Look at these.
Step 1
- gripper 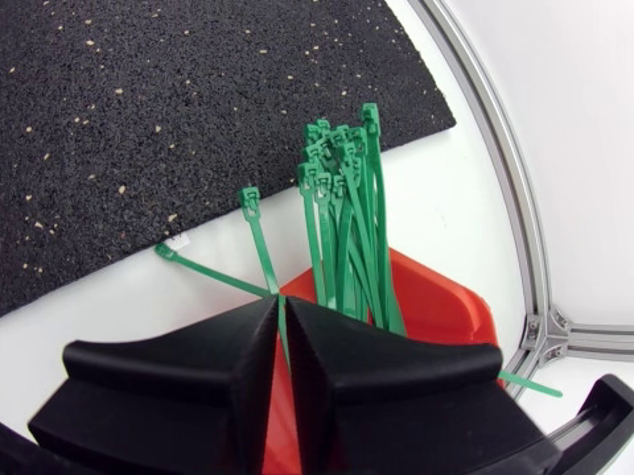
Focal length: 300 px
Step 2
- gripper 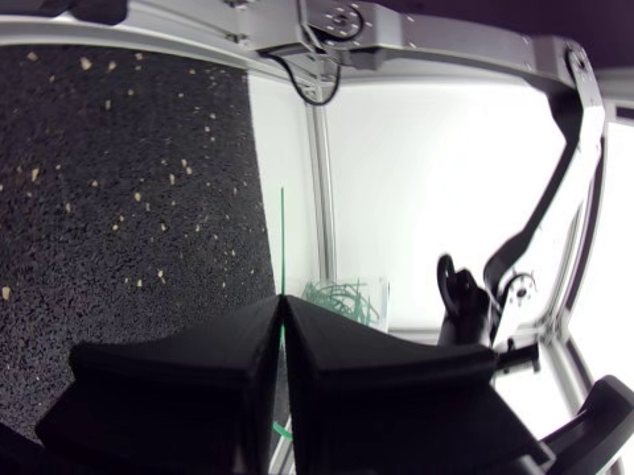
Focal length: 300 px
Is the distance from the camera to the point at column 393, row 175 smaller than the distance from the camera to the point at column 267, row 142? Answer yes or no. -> no
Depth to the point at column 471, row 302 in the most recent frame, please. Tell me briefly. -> Roughly 295 millimeters.
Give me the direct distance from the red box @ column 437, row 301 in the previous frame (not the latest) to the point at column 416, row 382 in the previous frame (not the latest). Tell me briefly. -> About 120 millimeters, straight-line.
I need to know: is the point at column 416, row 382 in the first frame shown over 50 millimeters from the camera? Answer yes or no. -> no
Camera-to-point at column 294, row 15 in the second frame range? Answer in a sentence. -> The camera is 239 millimeters from the point at column 294, row 15 in the second frame.
